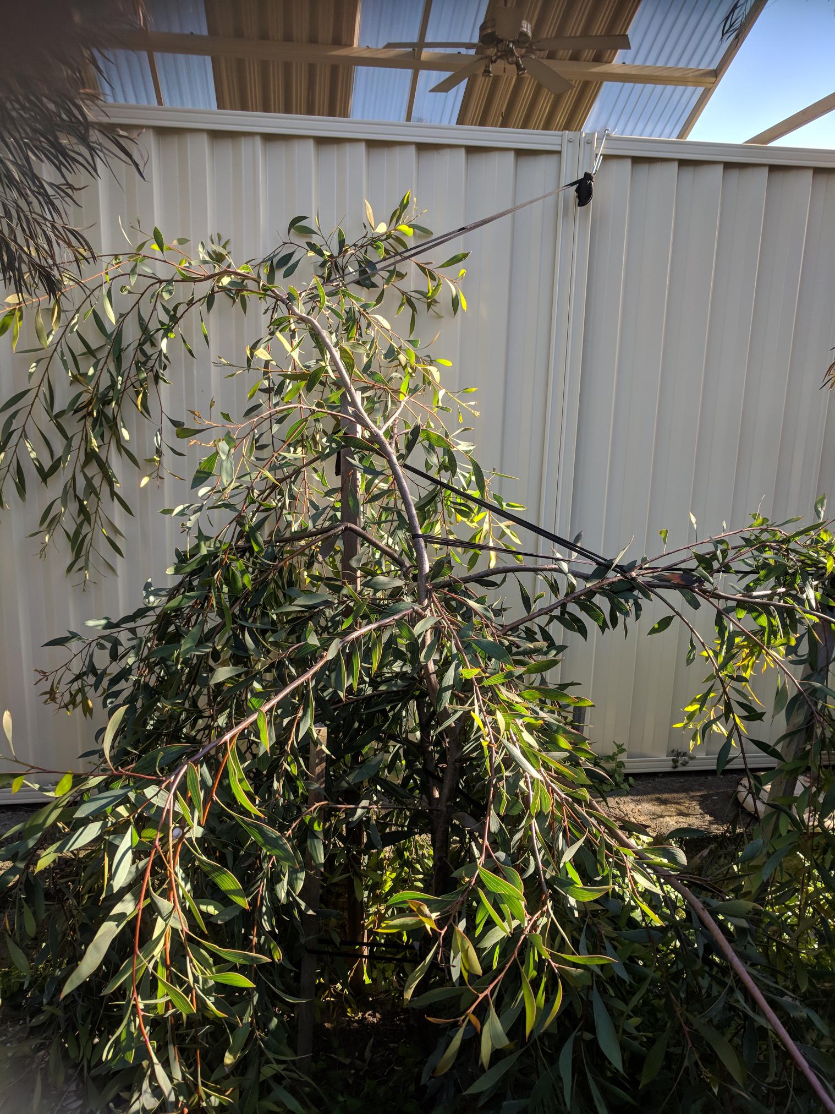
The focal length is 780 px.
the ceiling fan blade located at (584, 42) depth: 3748 millimeters
